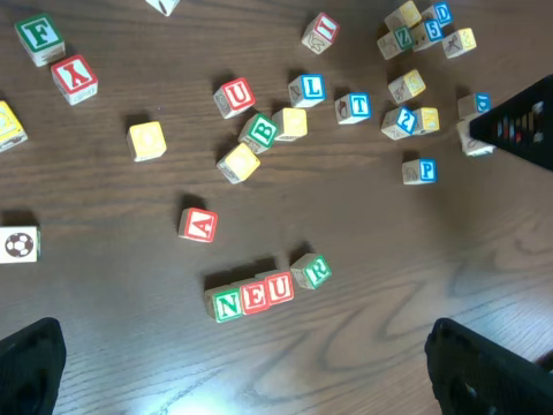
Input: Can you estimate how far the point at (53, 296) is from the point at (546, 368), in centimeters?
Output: 73.0
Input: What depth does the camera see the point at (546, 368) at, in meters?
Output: 0.637
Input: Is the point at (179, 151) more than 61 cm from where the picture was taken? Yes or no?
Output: no
